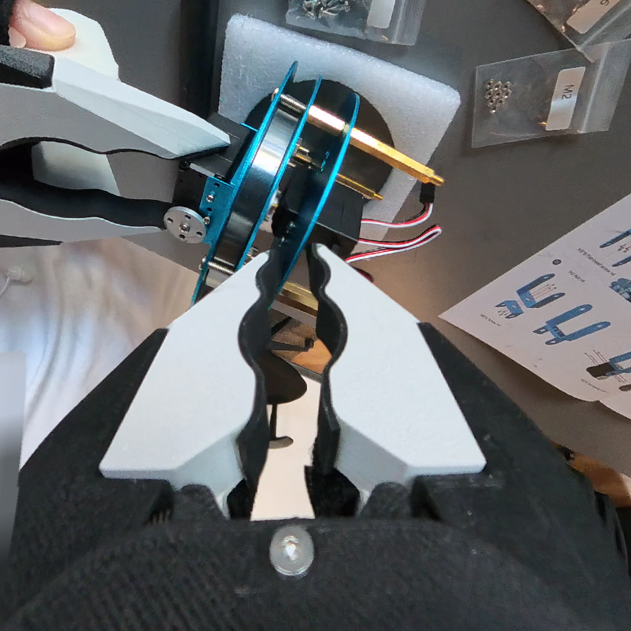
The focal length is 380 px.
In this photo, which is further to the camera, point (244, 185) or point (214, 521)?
point (244, 185)

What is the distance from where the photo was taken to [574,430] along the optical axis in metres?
0.460

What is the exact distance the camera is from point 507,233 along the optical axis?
0.824ft

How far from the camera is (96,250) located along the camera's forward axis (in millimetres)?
356

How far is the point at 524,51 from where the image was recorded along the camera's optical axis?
0.168 metres

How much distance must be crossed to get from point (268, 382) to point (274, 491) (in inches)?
28.66

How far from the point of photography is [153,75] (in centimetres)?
19.2

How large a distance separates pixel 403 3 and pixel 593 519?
0.191m

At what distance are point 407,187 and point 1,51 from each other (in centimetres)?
18.4

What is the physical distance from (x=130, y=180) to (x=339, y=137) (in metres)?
0.179

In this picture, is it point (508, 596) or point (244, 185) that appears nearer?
point (508, 596)

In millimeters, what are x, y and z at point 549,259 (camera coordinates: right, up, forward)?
(158, 40, 263)

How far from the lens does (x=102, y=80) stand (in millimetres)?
118

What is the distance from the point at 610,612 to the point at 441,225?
227 millimetres

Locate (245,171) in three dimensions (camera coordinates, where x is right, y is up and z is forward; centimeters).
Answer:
(-2.6, 5.3, 13.2)

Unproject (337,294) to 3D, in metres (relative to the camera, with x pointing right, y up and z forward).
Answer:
(0.006, 0.007, 0.107)

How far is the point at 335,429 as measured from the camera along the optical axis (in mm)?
73

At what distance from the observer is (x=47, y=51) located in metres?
0.121

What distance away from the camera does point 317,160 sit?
0.488ft

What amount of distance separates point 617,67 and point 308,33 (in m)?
0.141
